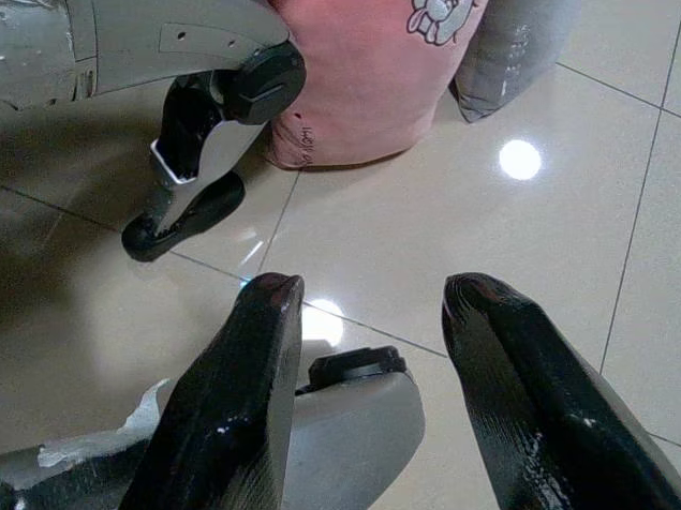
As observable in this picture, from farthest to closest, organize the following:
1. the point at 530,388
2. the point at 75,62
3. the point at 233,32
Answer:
1. the point at 233,32
2. the point at 75,62
3. the point at 530,388

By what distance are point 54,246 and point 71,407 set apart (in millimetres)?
220

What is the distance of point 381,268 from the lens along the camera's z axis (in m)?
0.664

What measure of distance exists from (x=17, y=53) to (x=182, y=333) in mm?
452

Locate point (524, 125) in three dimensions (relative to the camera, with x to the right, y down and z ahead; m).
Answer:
(0.313, -0.219, 0.735)

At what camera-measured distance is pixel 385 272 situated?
0.664m

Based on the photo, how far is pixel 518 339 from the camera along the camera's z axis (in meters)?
0.068

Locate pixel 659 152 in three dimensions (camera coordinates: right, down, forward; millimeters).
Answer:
(565, -182, 770)

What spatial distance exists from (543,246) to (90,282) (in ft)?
2.255

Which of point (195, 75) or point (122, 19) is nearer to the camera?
point (122, 19)

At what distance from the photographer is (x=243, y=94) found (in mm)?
377

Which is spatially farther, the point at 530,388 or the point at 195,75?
the point at 195,75

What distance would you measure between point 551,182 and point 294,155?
0.435 meters

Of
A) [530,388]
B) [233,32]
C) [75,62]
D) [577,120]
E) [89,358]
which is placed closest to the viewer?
[530,388]

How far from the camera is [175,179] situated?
461 mm

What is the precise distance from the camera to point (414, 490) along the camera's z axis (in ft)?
2.008

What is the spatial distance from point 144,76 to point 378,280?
0.444m

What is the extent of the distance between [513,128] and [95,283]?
69.3cm

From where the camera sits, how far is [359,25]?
397 mm

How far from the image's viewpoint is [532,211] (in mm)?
713

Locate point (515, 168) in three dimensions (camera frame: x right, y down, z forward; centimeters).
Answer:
(29.0, -14.3, 72.0)

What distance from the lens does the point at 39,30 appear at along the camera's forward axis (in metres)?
0.220

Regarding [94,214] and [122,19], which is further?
[94,214]
